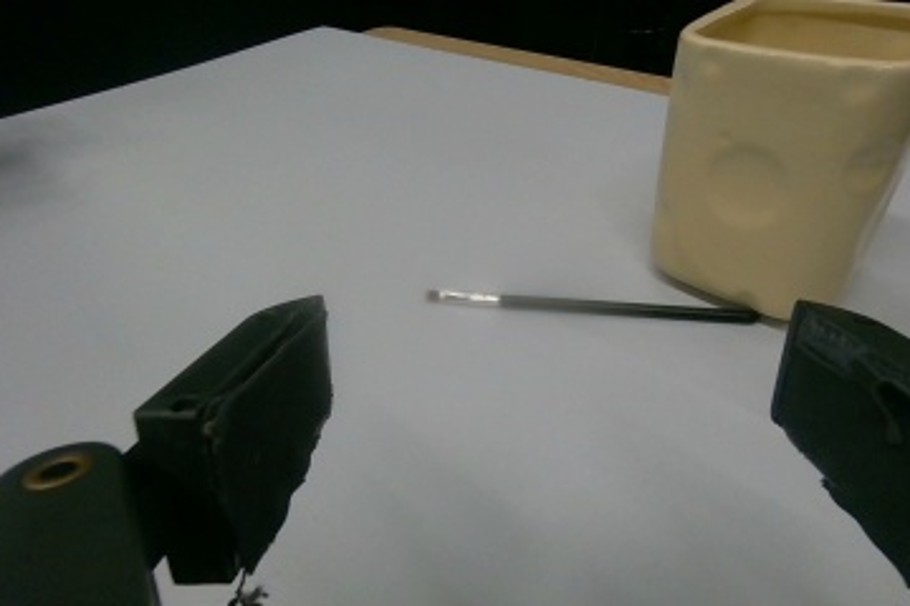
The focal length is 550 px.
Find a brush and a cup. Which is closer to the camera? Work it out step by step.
Brush: pixel (595, 304), depth ≈ 25.5 cm
Cup: pixel (797, 140), depth ≈ 18.8 cm
Comparison: 18.8 < 25.5
Closer: cup
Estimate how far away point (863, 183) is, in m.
0.187
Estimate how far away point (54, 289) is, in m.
0.294
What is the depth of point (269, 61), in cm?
58.6
